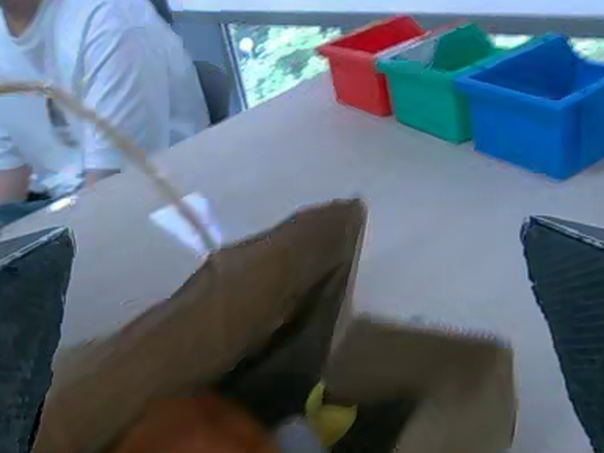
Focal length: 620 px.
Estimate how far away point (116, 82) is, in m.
0.90
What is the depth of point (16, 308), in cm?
7.9
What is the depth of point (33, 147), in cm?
100.8
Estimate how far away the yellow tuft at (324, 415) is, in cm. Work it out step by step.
True size ≈ 2.1 cm
Edges: (305, 403), (347, 430)
Apparent size = √((347 − 305)² + (430 − 403)²) = 50 px
Depth = focal length × true size ÷ apparent size = 620 × 2.1 ÷ 50 = 26.0 cm
